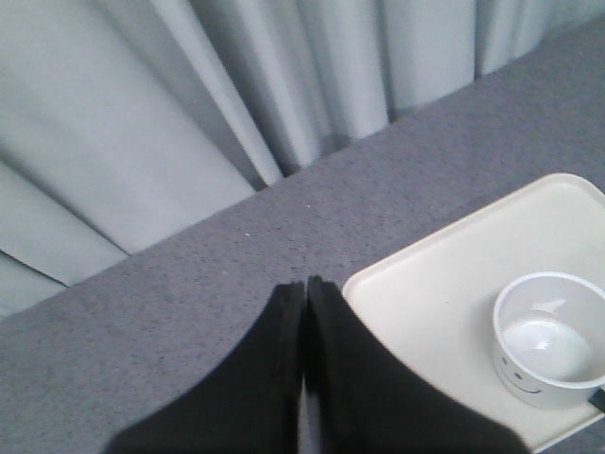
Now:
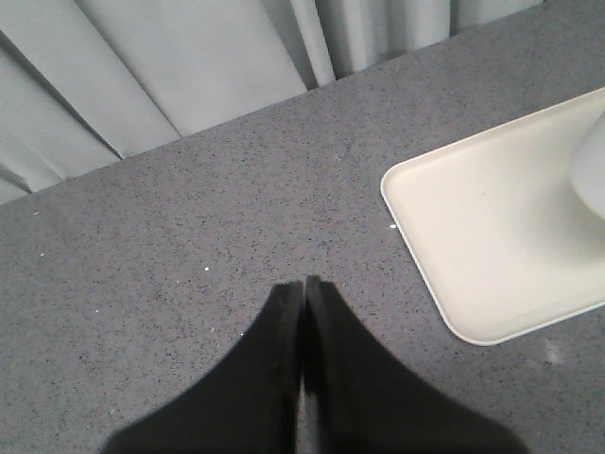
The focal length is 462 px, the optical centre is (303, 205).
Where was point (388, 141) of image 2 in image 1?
[344, 246]
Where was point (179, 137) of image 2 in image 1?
[126, 256]
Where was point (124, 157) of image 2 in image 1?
[70, 285]
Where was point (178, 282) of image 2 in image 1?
hidden
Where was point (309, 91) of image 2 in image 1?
[257, 192]
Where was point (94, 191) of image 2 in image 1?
[39, 329]
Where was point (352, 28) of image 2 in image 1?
[293, 131]
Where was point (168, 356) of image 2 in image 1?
out of view
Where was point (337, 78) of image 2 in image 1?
[284, 175]
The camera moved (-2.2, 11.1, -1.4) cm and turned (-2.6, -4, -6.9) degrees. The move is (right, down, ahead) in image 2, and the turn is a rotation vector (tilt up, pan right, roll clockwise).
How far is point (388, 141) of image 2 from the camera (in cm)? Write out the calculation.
Match in image 1: (344, 246)
Lens distortion: small
Without the rotation = (344, 246) rotated by (2.6, 4, 6.9) degrees = (372, 232)
Parallax in y = 232 - 141 = 91 px
Pixels from centre = 232 - 205 = 27 px
Depth = (focal length * move down - pixels from centre * move ahead) / parallax = (462 * 11.1 - 27 * (-1.4)) / 91 = (5128.2 - (-37.8)) / 91 = 5166 / 91 = 56.8 cm
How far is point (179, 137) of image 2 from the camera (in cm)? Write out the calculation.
Match in image 1: (126, 256)
Lens distortion: small
Without the rotation = (126, 256) rotated by (2.6, 4, 6.9) degrees = (159, 215)
Parallax in y = 215 - 137 = 78 px
Pixels from centre = 215 - 205 = 10 px
Depth = (focal length * move down - pixels from centre * move ahead) / parallax = (462 * 11.1 - 10 * (-1.4)) / 78 = (5128.2 - (-14)) / 78 = 5142.2 / 78 = 65.9 cm
